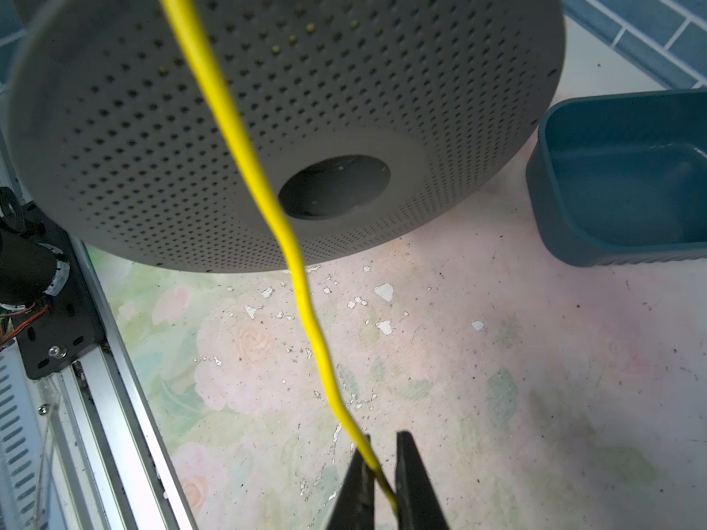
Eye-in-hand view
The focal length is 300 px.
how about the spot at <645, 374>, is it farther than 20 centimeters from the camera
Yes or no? yes
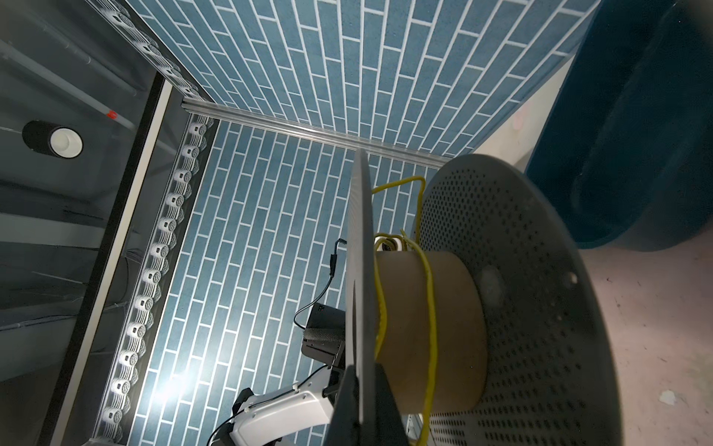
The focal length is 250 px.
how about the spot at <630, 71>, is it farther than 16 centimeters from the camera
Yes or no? yes
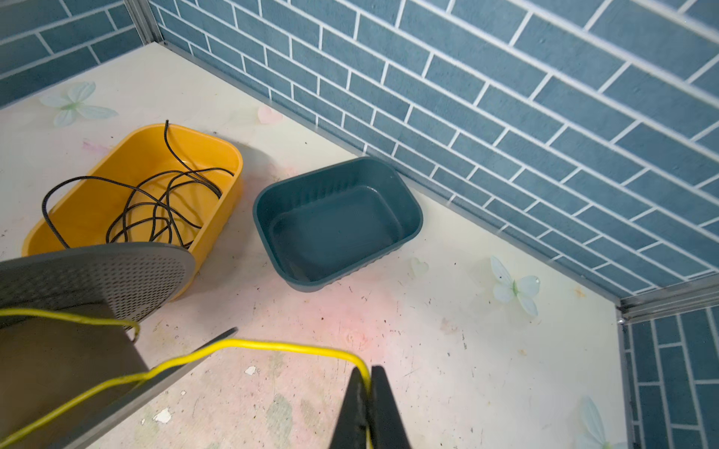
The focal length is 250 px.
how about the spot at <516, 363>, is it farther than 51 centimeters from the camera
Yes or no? no
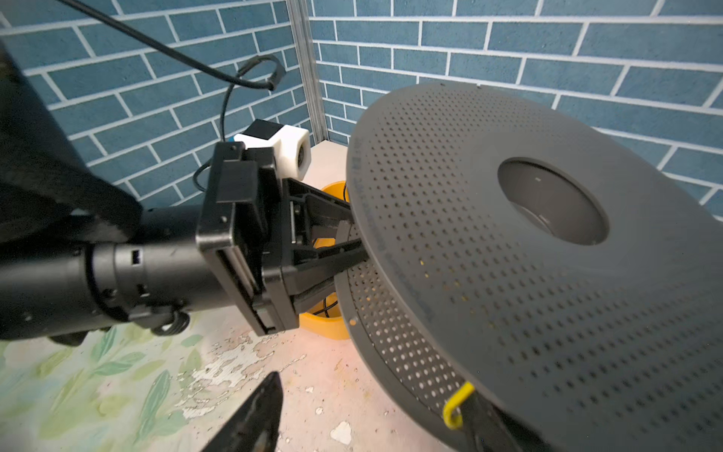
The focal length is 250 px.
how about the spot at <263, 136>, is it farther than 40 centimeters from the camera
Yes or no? no
